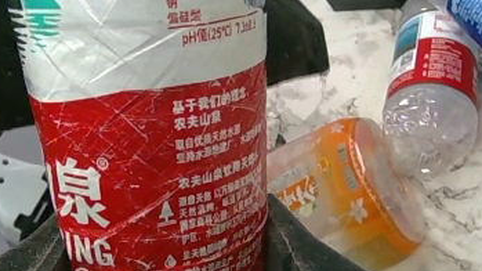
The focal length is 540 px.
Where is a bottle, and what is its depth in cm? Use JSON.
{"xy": [428, 118], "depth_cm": 35.8}
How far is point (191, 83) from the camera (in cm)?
9.4
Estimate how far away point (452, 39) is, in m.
0.40
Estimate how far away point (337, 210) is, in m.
0.35
